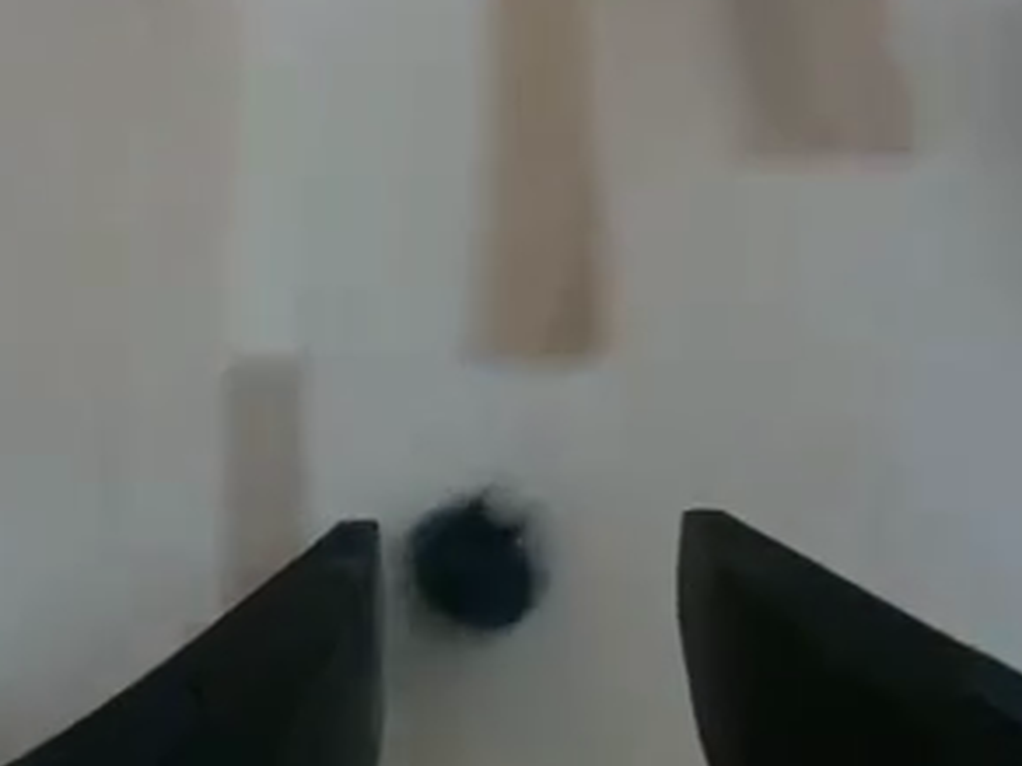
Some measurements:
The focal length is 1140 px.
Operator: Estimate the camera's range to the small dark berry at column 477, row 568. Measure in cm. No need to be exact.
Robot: Roughly 12 centimetres from the viewpoint.
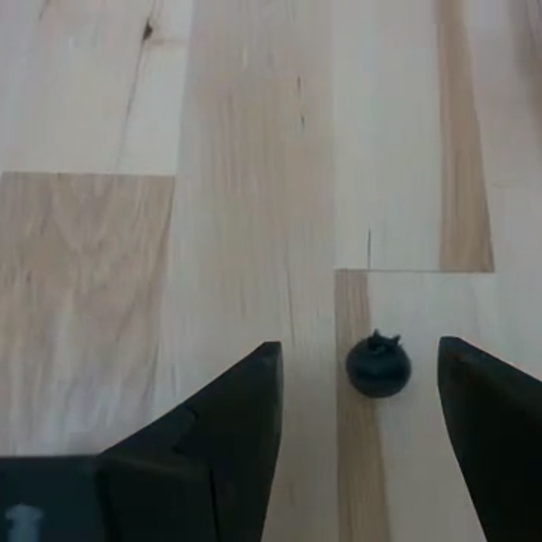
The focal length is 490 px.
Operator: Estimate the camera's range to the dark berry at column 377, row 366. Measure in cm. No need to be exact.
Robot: Roughly 11 centimetres from the viewpoint.
